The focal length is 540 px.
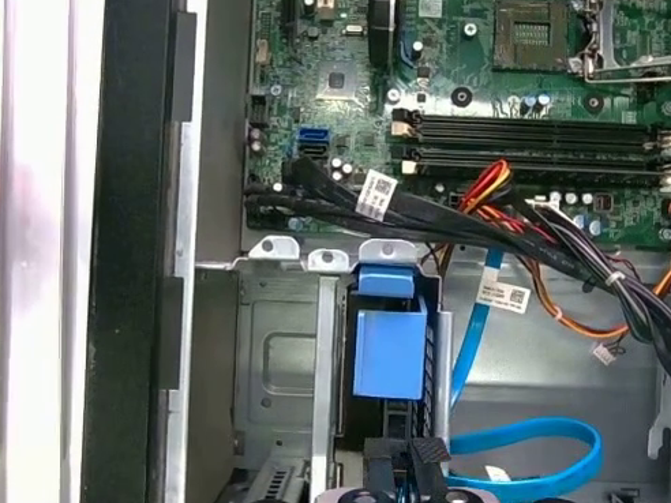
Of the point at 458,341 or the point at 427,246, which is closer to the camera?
the point at 427,246

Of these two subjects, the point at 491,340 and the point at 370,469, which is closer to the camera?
the point at 370,469

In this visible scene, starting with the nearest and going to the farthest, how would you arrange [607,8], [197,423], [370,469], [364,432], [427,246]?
[370,469] < [364,432] < [197,423] < [427,246] < [607,8]

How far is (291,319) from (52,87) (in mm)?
203

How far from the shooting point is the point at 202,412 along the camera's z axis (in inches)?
9.54

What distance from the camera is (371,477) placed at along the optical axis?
0.134m

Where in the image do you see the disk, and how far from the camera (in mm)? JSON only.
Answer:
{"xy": [389, 349], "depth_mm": 164}

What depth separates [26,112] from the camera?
13.36 inches

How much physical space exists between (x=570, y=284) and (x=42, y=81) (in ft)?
1.116

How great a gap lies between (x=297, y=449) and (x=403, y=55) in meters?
0.235

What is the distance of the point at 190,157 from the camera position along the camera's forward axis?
0.517 ft

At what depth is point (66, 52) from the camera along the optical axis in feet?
1.109

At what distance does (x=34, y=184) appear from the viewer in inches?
13.33

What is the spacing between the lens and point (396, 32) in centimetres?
26.3

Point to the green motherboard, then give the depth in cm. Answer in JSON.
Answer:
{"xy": [479, 74], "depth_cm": 30.4}

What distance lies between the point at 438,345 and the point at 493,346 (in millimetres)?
157

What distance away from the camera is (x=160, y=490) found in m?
0.154

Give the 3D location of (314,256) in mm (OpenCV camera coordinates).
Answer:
(-6, 2, 164)

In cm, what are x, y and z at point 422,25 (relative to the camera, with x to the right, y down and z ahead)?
(5.0, -13.0, 30.8)
